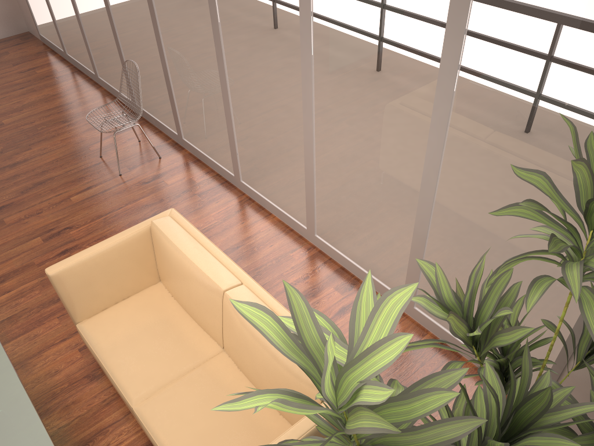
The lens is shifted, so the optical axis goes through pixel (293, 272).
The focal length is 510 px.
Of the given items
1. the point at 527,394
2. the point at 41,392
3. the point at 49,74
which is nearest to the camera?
the point at 527,394

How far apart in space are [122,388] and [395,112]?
212 centimetres

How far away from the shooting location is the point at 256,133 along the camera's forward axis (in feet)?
13.3

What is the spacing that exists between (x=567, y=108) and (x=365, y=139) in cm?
123

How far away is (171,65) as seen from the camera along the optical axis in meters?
4.62

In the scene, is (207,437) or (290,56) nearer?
(207,437)

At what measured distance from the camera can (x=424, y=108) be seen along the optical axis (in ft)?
8.53

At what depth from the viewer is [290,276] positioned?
3.94 m

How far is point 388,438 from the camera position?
1.25 m

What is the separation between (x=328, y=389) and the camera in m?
1.10

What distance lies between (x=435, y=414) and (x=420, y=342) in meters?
1.36

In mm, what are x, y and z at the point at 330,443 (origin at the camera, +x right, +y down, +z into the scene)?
(98, 445, 1332)

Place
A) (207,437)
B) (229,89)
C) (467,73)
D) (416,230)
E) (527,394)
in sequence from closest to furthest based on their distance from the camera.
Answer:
(527,394) → (467,73) → (207,437) → (416,230) → (229,89)

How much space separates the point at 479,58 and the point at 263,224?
2.47m

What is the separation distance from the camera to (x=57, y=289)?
2.99 meters

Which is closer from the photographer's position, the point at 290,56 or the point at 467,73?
the point at 467,73

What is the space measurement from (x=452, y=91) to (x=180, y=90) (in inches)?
120

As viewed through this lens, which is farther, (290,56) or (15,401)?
(290,56)

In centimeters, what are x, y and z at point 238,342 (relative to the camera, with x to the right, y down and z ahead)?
(-29, 37, 271)

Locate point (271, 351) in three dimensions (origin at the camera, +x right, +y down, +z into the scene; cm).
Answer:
(-10, 38, 246)

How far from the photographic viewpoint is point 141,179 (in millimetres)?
4961

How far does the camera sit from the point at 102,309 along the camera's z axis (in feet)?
10.6

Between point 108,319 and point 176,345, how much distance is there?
500 millimetres
